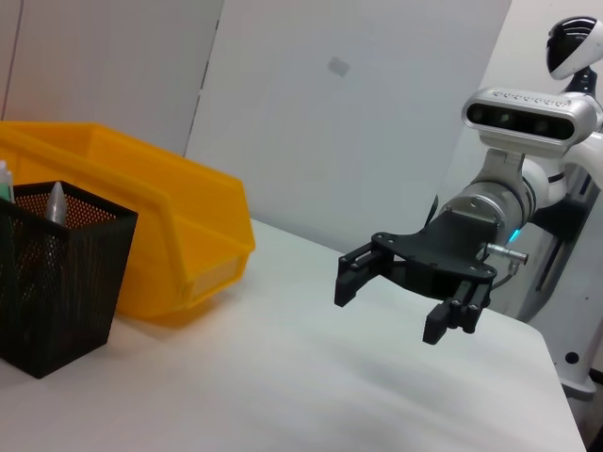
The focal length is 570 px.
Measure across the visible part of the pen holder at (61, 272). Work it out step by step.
Real size ≈ 13.1 cm
Opposite edges: (68, 184), (68, 363)
Apparent size = 363 − 184 = 179 px
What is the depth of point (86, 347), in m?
0.422
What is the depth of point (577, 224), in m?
2.006
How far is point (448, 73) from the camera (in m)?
0.850
